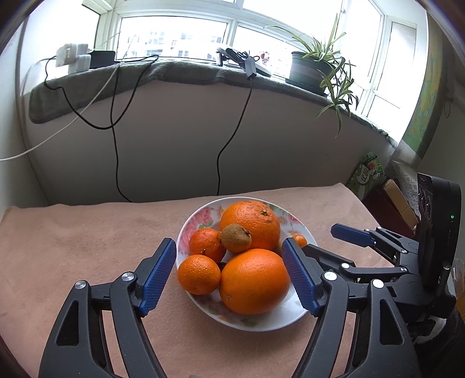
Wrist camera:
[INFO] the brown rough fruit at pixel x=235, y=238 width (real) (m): 0.031
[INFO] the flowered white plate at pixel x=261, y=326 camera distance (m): 0.131
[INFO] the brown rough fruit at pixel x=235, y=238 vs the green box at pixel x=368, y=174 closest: brown rough fruit
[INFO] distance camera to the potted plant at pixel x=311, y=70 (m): 0.379
